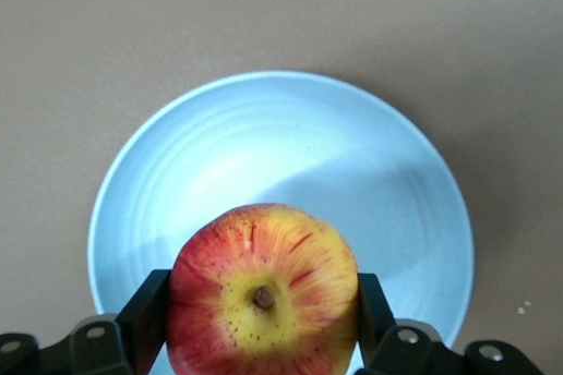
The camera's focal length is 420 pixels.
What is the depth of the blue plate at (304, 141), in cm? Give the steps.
Actual span ~ 18.8 cm
Edge pixels: (103, 183), (468, 217)
Span in the image = sqrt((468 - 103)**2 + (217 - 183)**2) = 367 px
Distance = focal length * actual span / span in the image = 420 * 18.8 / 367 = 21.5 cm
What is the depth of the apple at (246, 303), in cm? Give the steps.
Actual span ~ 6.0 cm
Edge pixels: (169, 303), (356, 303)
Span in the image = 356 - 169 = 187 px
Distance = focal length * actual span / span in the image = 420 * 6.0 / 187 = 13.5 cm
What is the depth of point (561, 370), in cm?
24.4
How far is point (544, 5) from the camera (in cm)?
22.7
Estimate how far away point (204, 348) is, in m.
0.13
